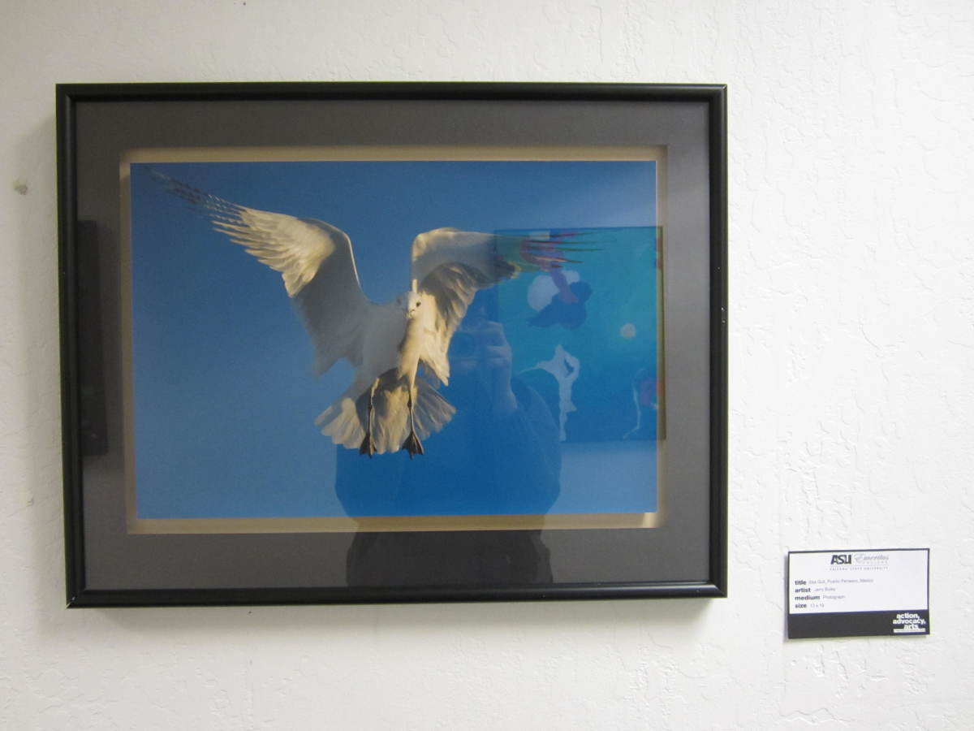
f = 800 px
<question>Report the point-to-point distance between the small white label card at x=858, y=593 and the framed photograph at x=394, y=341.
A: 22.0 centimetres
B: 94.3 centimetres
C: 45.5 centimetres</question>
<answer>C</answer>
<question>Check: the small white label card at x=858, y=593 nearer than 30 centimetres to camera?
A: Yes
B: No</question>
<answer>B</answer>
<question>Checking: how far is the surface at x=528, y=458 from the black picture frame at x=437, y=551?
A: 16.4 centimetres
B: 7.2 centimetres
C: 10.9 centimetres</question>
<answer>C</answer>
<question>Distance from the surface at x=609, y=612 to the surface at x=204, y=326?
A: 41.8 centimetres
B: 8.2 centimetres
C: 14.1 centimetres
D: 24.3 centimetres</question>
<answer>A</answer>
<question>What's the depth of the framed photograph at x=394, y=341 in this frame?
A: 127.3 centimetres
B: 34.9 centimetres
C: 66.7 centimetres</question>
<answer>C</answer>
